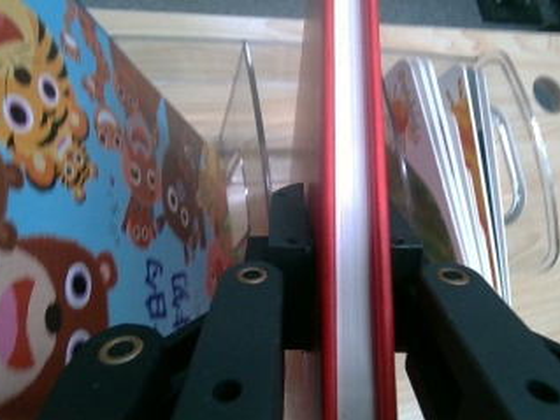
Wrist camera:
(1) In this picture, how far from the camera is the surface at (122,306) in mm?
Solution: 126 millimeters
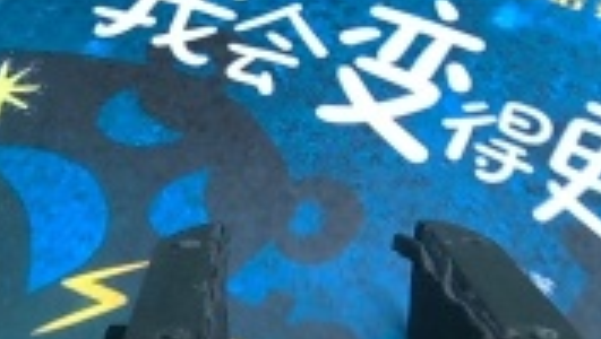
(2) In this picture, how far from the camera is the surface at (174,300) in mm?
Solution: 76 millimeters
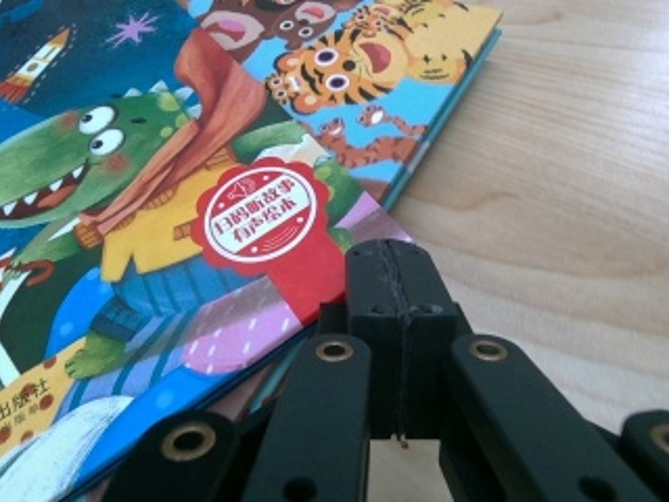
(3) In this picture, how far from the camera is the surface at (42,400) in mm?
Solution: 109 millimeters
